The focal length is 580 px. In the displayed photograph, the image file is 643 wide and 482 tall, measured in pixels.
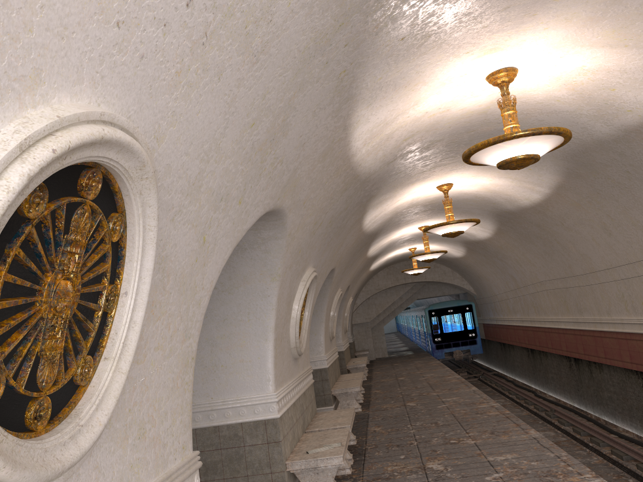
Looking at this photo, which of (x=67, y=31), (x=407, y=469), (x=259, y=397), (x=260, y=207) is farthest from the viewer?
(x=407, y=469)

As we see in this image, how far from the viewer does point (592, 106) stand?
634cm

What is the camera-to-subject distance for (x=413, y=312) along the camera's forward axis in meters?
33.0

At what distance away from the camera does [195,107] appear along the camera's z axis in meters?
2.51

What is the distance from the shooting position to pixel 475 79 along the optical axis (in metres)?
5.63

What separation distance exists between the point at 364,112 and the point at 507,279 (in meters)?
14.1

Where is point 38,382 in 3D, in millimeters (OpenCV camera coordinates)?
(-889, 445, 1822)

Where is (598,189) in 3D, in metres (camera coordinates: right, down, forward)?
(4.10, -0.76, 8.57)

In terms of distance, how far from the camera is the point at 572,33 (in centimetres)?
490

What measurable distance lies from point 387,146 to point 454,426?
4.95m

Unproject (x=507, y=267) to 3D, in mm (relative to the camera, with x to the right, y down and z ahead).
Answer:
(5411, 778, 16805)

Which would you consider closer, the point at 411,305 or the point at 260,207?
the point at 260,207

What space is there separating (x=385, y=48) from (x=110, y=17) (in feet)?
8.74

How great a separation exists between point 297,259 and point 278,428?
182 centimetres

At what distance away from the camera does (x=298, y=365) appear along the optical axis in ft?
26.2

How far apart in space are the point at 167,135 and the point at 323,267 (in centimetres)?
687

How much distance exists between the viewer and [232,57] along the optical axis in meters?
2.58

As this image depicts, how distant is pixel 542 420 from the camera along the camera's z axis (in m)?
13.9

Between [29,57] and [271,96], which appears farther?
[271,96]

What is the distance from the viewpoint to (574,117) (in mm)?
6738

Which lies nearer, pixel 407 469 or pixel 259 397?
pixel 259 397

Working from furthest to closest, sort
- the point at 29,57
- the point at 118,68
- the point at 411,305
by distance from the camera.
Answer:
the point at 411,305 → the point at 118,68 → the point at 29,57

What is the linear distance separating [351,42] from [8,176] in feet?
8.56
